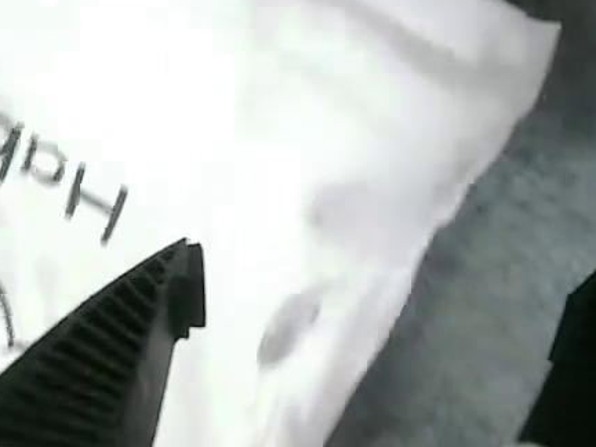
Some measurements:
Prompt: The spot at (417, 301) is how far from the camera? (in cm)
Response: About 16.7 cm from the camera.

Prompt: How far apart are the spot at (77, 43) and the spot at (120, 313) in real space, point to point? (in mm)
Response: Best guess: 92 mm.

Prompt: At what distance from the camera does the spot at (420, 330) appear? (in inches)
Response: About 6.7 in.

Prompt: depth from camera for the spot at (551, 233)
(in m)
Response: About 0.146 m.

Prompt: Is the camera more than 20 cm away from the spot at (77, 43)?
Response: nope

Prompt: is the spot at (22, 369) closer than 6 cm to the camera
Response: nope

